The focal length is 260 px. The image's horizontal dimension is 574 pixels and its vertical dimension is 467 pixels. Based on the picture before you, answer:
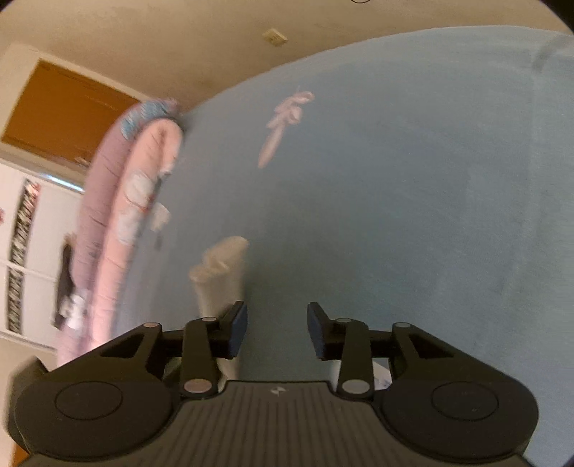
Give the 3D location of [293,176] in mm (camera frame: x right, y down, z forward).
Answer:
(16, -68, 253)

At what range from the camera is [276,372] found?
0.664ft

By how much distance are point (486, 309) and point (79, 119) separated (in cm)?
297.1

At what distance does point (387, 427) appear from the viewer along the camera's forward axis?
43 mm

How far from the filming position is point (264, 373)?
211 millimetres

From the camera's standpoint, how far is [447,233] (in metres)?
0.136

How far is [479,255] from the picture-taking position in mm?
119

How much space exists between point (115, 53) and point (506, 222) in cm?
238.2

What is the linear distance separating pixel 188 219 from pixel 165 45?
59.27 inches

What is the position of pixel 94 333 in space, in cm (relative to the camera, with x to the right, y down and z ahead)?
(-60.0, 28.4, 69.1)

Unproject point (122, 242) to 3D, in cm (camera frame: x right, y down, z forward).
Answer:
(-43.8, -1.3, 66.6)

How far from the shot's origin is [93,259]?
0.655 m

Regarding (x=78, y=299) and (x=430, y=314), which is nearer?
(x=430, y=314)

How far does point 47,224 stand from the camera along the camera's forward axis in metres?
1.644

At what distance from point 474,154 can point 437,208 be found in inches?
1.81

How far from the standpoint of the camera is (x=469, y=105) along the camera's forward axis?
13.3 centimetres

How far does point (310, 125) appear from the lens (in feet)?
0.846

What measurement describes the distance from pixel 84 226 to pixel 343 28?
3.582ft

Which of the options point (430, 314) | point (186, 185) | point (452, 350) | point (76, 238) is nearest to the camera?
point (452, 350)

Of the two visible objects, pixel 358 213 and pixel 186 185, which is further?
pixel 186 185

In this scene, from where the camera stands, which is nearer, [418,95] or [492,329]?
[492,329]

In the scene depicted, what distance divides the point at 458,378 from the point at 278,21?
119.5cm

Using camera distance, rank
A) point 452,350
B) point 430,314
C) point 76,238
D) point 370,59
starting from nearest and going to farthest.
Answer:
1. point 452,350
2. point 430,314
3. point 370,59
4. point 76,238
